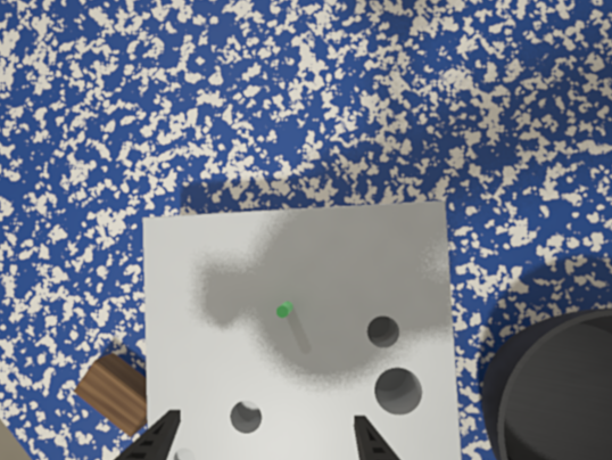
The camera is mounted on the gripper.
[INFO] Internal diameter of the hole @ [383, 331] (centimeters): 1.7
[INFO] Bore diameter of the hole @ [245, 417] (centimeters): 1.8
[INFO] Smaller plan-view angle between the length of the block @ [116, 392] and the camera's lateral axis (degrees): 35
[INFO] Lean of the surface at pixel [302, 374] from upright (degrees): 90
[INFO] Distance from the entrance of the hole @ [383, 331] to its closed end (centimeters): 3.4
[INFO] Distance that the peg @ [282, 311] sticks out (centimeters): 2.6
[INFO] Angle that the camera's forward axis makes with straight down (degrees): 6
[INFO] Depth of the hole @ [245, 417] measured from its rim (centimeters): 1.7
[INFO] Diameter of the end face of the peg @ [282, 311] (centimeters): 0.6
